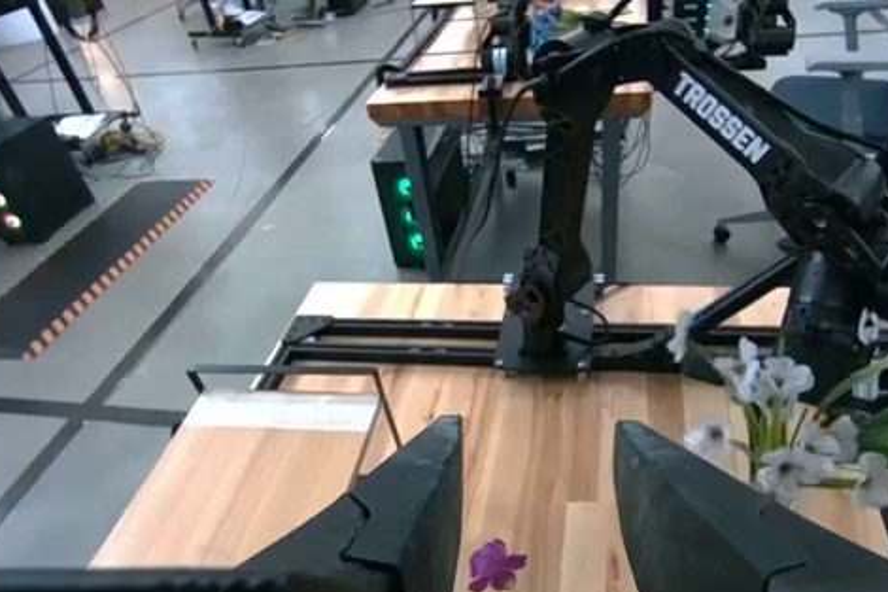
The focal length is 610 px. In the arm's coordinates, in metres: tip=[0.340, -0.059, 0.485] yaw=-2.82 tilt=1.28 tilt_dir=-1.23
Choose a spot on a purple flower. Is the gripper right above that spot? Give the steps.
Purple flower: at (497, 564)
Going straight down, the gripper lands: below the picture
Error right in the picture ≈ -0.026 m
Error up in the picture ≈ 0.130 m
Picture right, in the arm's axes = (cos(yaw), sin(yaw)) = (cos(-2.82), sin(-2.82)) = (-0.949, -0.316)
Picture up, in the arm's axes = (-sin(yaw), cos(yaw)) = (0.316, -0.949)
Move = error right * picture right + error up * picture up = -0.026 * (-0.949, -0.316) + 0.130 * (0.316, -0.949) = (0.066, -0.115) m
Goal = tip + move = (0.340, -0.059) + (0.066, -0.115) = (0.406, -0.174) m
Distance to move = sqrt(0.066^2 + (-0.115)^2) = 0.133 m
Lined up (within 0.02 m)? 0.133 >= 0.02, so no
